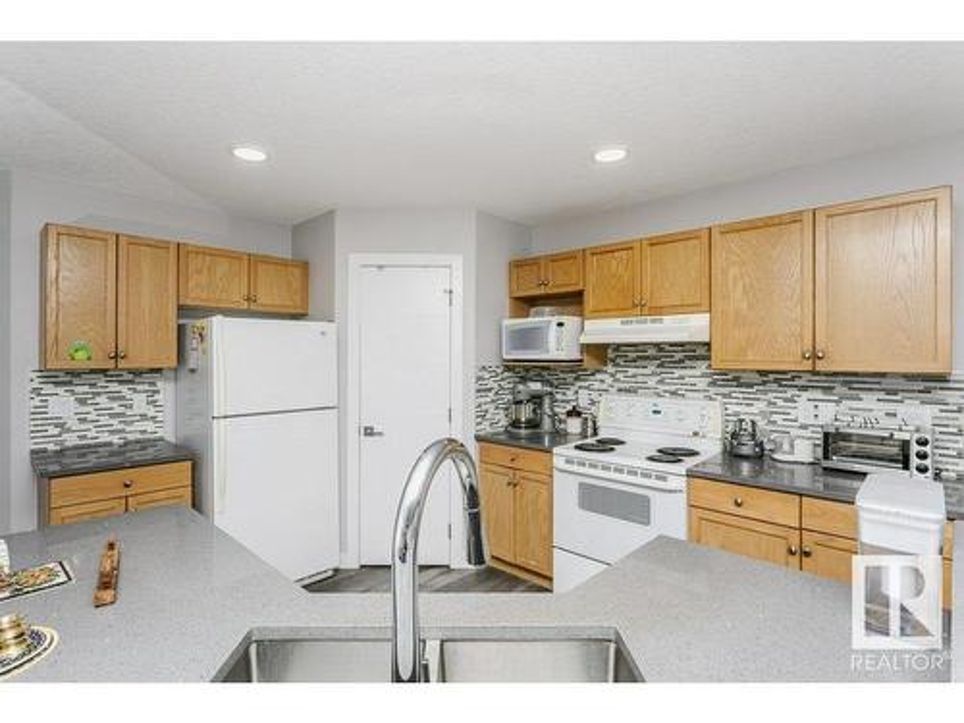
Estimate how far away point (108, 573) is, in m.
1.163
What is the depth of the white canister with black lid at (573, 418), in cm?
336.1
